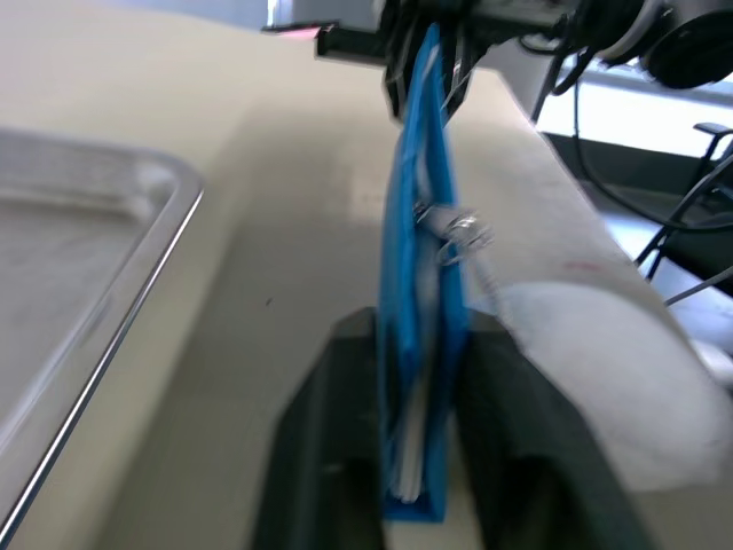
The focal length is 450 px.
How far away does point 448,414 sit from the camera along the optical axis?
87 mm

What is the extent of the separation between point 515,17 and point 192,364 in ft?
0.655

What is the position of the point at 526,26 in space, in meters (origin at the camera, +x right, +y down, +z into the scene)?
(0.072, -0.113, 0.203)

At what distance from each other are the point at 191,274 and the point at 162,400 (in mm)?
70

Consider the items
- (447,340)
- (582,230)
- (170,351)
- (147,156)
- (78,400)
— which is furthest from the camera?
(582,230)

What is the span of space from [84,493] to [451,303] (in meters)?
0.117

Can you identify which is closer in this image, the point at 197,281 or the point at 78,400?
the point at 78,400

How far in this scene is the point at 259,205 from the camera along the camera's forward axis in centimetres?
25.7

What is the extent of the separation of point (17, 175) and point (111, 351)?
0.552 feet

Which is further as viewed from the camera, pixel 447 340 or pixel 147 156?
pixel 147 156

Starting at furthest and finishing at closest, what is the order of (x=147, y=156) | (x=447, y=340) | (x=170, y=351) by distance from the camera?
1. (x=147, y=156)
2. (x=170, y=351)
3. (x=447, y=340)

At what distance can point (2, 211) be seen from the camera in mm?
225

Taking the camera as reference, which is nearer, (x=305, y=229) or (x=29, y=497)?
(x=29, y=497)

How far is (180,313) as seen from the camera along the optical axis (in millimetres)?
183

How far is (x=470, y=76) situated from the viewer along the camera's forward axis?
0.205 meters

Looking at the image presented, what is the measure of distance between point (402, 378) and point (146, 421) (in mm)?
103

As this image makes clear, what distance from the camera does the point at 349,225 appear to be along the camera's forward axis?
0.250 m

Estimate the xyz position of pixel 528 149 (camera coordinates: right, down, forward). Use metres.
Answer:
(0.142, -0.110, 0.395)

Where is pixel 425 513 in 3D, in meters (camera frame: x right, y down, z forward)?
(0.012, 0.049, 0.092)

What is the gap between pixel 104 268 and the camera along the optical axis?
0.193 metres

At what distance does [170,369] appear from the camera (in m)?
0.160

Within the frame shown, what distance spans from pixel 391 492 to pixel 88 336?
0.099 m

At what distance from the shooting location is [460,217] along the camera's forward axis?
0.096 metres
